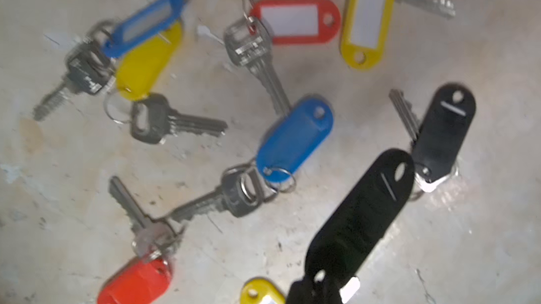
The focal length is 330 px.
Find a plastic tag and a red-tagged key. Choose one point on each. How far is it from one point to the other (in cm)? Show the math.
Plastic tag: pixel (297, 136), depth ≈ 17.8 cm
Red-tagged key: pixel (138, 284), depth ≈ 19.0 cm
Difference across the image ≈ 12.1 cm
Depth difference = 19.0 - 17.8 = 1.2 cm
Distance = sqrt(difference across the image^2 + depth difference^2) = sqrt(12.1^2 + 1.2^2) = 12.2 cm
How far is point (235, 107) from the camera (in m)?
0.182
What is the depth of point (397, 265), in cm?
18.4
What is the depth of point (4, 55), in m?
0.187
